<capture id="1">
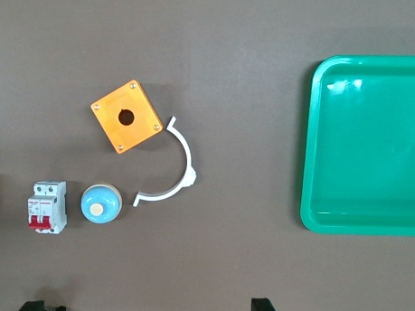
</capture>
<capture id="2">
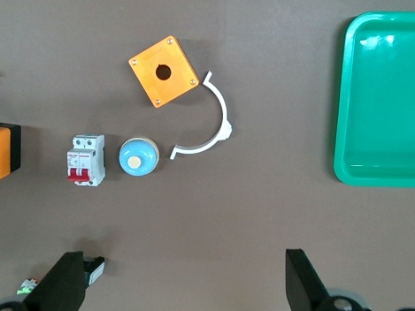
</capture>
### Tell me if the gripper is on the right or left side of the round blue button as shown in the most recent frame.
Right.

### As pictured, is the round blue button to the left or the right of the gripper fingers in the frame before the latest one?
Left.

